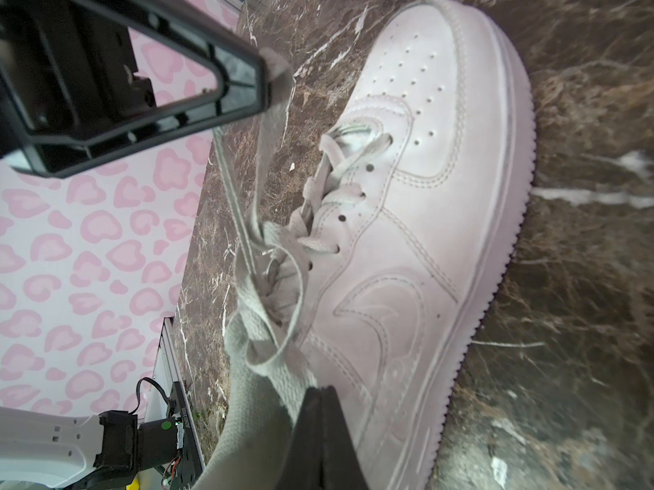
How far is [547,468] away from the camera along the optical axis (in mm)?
118

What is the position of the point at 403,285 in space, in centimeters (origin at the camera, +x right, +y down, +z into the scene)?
(3.4, 1.7, 12.5)

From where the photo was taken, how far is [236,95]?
0.287 ft

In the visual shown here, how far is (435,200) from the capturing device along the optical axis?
0.128 m

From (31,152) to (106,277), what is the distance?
0.681 meters

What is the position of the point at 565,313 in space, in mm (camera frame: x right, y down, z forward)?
(103, 28, 121)

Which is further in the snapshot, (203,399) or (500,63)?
(203,399)

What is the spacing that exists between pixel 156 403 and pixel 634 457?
0.797 metres

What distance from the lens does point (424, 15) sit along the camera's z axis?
145 millimetres

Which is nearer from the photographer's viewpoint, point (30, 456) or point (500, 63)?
point (500, 63)

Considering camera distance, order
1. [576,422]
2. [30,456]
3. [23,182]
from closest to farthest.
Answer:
[576,422] → [30,456] → [23,182]

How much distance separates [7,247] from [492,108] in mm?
796

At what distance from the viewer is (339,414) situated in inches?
3.08

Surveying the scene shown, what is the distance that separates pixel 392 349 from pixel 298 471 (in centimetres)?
6.8

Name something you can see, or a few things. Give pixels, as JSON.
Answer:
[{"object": "loose crossing", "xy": [264, 254]}]

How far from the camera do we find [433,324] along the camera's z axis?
0.124 meters

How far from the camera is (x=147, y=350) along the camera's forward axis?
715mm

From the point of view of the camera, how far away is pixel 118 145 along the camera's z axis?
0.304ft
